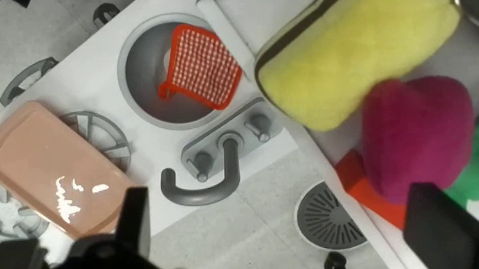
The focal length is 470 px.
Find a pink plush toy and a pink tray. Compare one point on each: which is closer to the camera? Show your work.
Pink plush toy: at (417, 134), depth ≈ 20.0 cm
Pink tray: at (54, 160), depth ≈ 69.4 cm
Compare the depths: 20.0 < 69.4
Answer: pink plush toy
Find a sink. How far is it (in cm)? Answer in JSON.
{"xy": [144, 73], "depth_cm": 68.3}
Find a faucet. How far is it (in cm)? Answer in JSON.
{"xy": [202, 195], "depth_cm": 55.4}
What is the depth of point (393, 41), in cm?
19.1
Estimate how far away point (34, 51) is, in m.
1.125
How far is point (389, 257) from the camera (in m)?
0.300
